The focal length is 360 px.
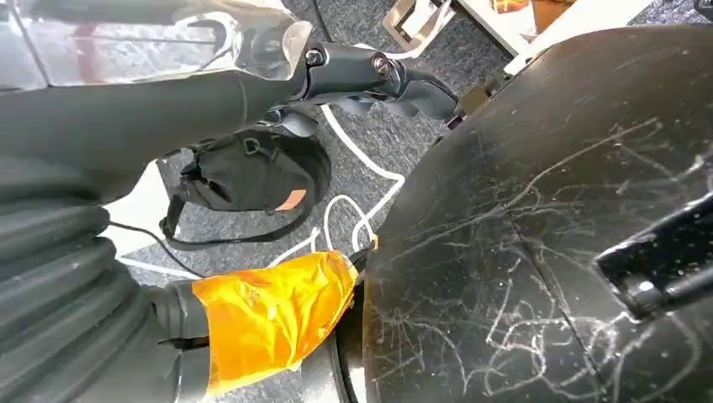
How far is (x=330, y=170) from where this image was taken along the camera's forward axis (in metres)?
0.85

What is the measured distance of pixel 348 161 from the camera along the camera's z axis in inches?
32.49

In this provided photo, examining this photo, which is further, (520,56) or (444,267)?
(520,56)

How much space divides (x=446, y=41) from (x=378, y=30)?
0.510 ft

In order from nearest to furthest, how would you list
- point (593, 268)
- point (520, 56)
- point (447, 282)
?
point (593, 268), point (447, 282), point (520, 56)

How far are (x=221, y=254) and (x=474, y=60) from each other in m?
0.88

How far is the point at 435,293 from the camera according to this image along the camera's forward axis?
0.08 metres

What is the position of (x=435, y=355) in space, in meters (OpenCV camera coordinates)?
(0.014, 0.030, 0.070)

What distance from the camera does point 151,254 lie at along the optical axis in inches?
46.07

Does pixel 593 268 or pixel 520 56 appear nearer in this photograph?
pixel 593 268

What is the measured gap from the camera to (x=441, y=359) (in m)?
0.07

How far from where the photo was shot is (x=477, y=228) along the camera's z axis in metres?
0.08

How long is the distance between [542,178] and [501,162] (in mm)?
18

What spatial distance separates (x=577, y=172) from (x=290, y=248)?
0.91 meters

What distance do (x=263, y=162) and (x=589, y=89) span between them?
674 millimetres

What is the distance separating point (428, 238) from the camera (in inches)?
3.69

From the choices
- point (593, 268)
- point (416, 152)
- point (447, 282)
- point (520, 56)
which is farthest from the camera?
point (416, 152)

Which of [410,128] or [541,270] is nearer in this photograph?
[541,270]

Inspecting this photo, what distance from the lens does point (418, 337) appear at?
0.07 m

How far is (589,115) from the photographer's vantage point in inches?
2.87

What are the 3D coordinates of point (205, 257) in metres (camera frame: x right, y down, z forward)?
(-0.501, 0.174, 1.150)

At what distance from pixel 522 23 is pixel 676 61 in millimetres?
661

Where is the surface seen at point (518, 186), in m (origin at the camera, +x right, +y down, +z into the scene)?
(0.034, -0.004, 0.077)
